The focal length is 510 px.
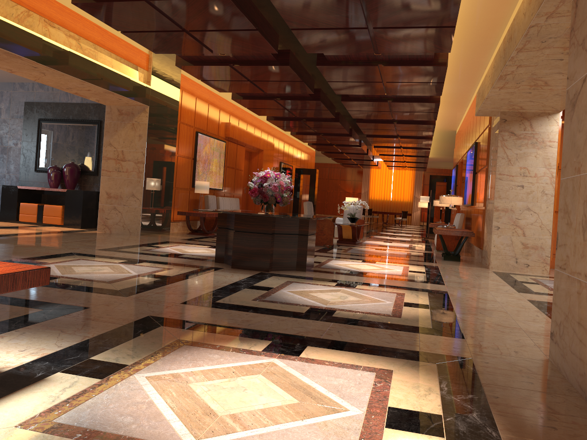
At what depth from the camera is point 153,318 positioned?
3.73 m

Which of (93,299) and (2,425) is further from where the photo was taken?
(93,299)

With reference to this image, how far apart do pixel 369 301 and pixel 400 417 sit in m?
2.77

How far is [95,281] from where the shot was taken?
200 inches

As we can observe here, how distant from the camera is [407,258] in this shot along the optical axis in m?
9.80

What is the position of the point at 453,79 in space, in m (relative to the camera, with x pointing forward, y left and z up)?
(12.35, -3.90, 2.93)

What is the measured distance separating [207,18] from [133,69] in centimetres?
406

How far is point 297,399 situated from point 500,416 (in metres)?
0.94

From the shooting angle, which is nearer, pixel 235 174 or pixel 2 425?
pixel 2 425

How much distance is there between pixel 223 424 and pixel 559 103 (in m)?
7.68

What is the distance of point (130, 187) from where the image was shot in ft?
35.4

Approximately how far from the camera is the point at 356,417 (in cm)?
221

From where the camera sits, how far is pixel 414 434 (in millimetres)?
2086

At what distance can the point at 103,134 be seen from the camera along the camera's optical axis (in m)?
12.2

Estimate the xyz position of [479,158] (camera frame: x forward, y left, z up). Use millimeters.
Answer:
(10994, -4026, 894)

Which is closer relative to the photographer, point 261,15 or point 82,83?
point 261,15

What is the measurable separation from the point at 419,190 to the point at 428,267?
82.5 feet

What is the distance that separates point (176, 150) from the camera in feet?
39.9

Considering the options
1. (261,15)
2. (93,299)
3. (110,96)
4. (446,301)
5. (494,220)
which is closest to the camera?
(93,299)

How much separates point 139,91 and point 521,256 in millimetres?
7863

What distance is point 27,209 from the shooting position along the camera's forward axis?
1169cm

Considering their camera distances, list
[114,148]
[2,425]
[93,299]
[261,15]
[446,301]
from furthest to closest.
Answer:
[114,148], [261,15], [446,301], [93,299], [2,425]

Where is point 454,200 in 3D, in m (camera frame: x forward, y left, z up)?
(10.13, -3.21, -0.02)
